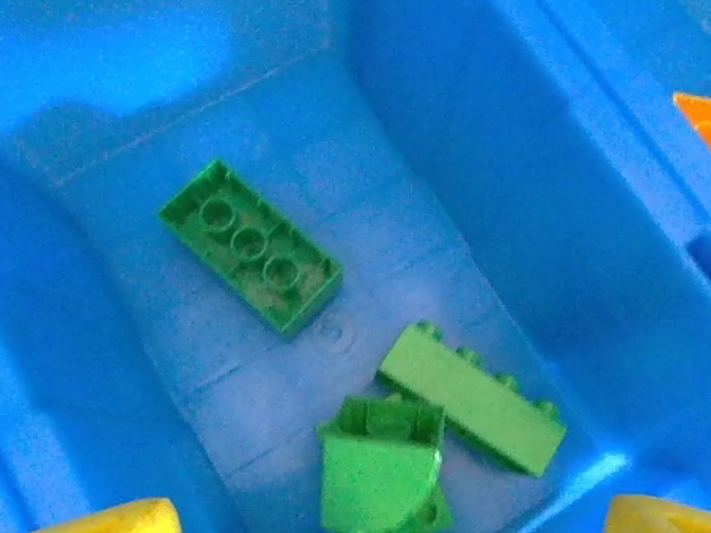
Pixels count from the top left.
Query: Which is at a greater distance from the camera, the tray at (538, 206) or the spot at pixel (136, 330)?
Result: the spot at pixel (136, 330)
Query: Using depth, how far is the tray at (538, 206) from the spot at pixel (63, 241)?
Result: 15.7 cm
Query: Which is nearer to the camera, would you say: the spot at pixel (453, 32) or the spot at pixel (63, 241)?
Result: the spot at pixel (453, 32)
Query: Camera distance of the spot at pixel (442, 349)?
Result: 20.5 cm
